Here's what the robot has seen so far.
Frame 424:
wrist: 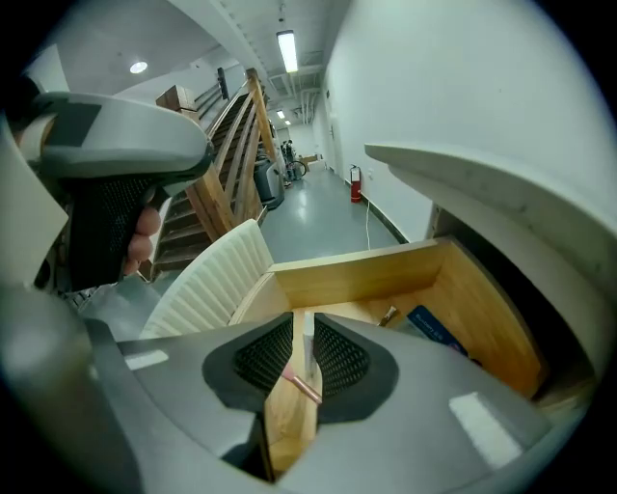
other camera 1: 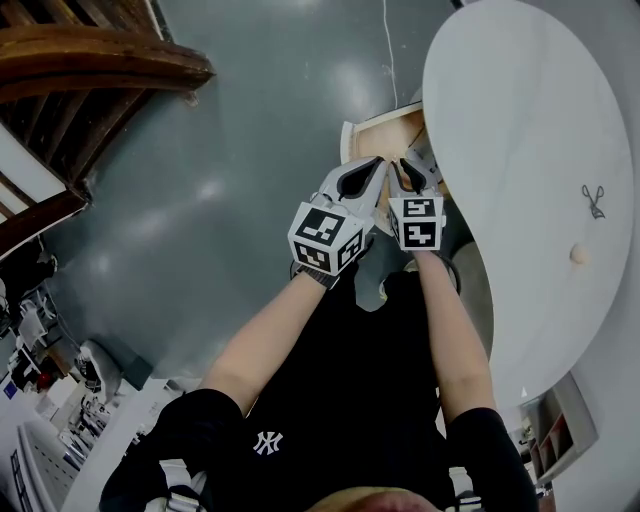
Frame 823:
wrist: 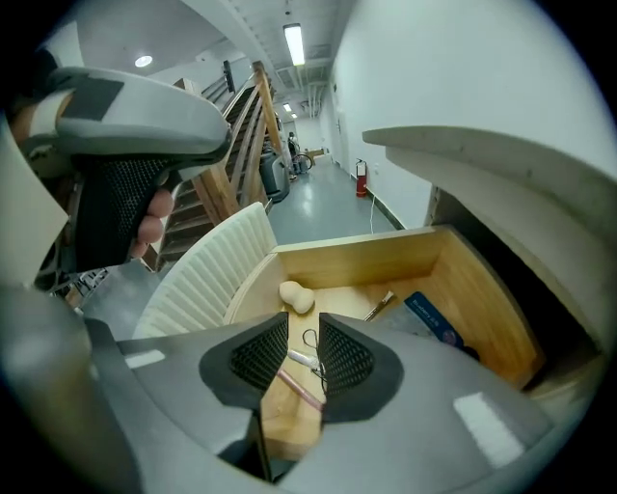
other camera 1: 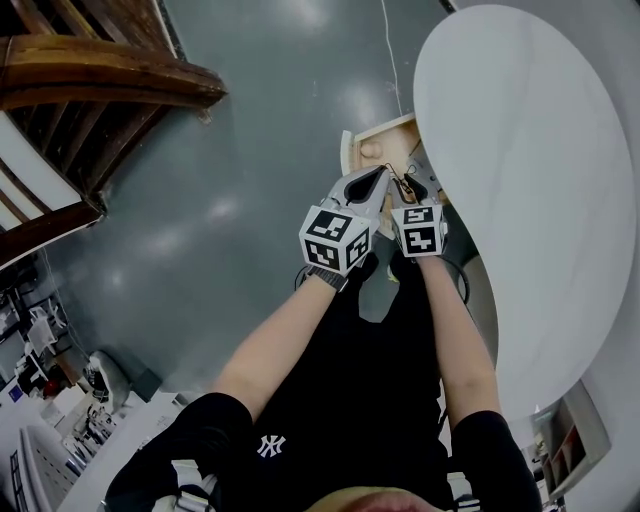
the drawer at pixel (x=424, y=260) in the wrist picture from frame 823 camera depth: 19.4 centimetres
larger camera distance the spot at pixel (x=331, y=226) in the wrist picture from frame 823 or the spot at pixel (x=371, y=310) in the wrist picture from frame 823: The spot at pixel (x=331, y=226) in the wrist picture from frame 823
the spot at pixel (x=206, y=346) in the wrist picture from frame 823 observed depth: 5.4 centimetres
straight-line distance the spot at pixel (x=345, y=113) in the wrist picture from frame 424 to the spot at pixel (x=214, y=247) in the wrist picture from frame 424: 235.8 centimetres
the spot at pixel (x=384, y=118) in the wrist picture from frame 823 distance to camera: 88.1 centimetres
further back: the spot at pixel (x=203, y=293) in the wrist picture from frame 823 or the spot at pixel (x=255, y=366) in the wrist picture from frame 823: The spot at pixel (x=203, y=293) in the wrist picture from frame 823
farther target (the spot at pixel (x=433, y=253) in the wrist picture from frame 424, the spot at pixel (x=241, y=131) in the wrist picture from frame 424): The spot at pixel (x=241, y=131) in the wrist picture from frame 424
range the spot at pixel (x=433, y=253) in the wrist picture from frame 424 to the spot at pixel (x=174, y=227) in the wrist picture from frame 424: 217.5 centimetres
